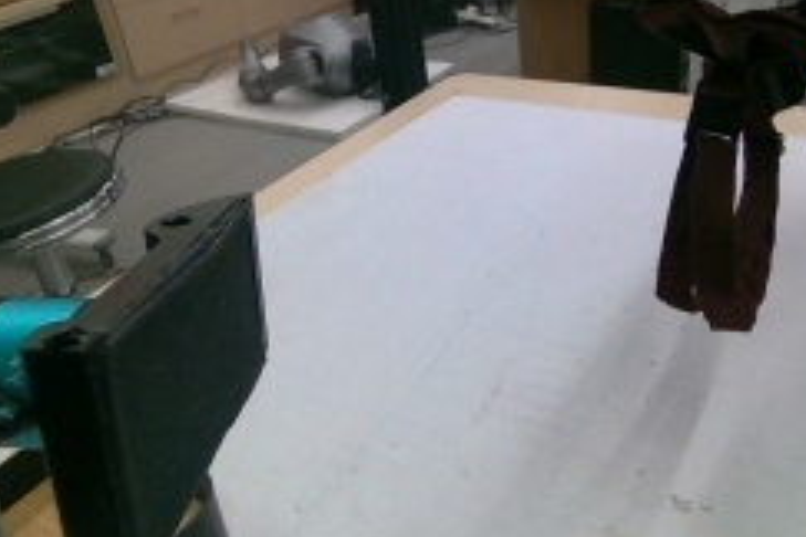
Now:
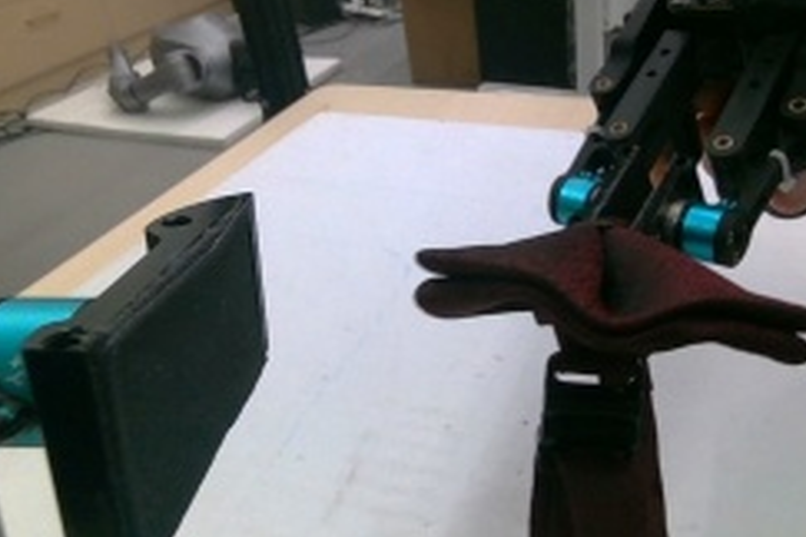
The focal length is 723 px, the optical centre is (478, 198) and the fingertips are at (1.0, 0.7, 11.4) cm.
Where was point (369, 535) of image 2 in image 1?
[513, 437]
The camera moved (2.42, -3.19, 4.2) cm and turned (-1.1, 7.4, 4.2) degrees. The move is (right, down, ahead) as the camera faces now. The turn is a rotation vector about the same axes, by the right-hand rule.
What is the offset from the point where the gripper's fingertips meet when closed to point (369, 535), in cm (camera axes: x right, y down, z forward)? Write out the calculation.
In image 1: (513, 437)
Lens distortion: small
Corrected for the turn = (513, 437) rotated by (1.1, -7.4, -4.2) degrees = (436, 422)
Parallax in y = 422 - 535 = -113 px
Pixels from centre = 422 - 198 = 224 px
Depth = (focal length · move down - pixels from centre · move ahead) / parallax = (723 · (-3.19) - 224 · 4.2) / (-113) = (-2306.37 - 940.8) / (-113) = -3247.17 / (-113) = 28.7 cm
Right of the camera = (x - centre x) · depth / focal length = (369 - 478) · 28.7 / 723 = -4.3 cm
Down from the camera = (y - centre y) · depth / focal length = (535 - 198) · 28.7 / 723 = 13.4 cm
From the fingertips = (right, down, depth) - fingertips = (-4.3, 13.4, 28.7) - (1.0, 0.7, 11.4) = (-5.3, 12.7, 17.3) cm
Between the fingers? no
